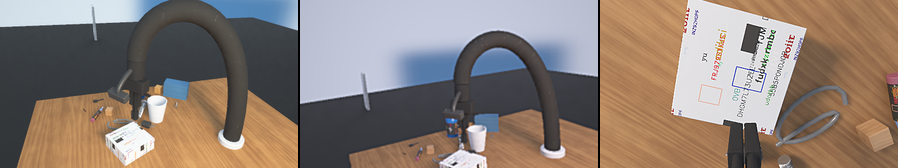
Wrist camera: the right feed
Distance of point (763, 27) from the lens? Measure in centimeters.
16.0 centimeters
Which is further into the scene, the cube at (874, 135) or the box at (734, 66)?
The cube
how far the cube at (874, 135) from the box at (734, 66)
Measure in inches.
8.1 inches
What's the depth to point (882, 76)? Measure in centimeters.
23.3 centimeters
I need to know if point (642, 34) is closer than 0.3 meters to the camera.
Yes
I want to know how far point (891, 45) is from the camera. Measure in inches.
8.7 inches
